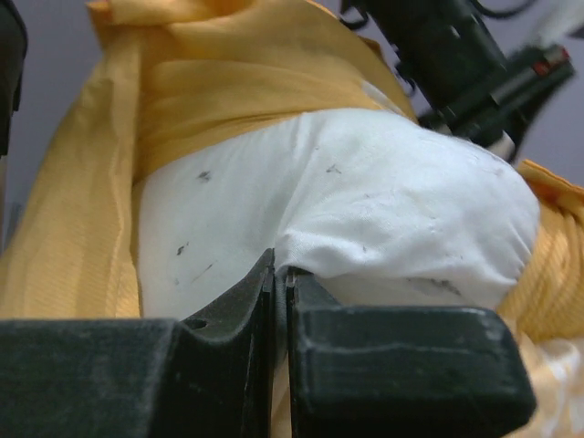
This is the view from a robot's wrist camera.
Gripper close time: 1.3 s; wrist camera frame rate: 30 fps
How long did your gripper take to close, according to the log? 1.3 s
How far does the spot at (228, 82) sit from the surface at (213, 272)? Around 108 mm
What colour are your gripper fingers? Your gripper fingers are black.
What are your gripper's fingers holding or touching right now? Bunched white fabric
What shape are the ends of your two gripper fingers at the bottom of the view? Blocky, roughly rectangular
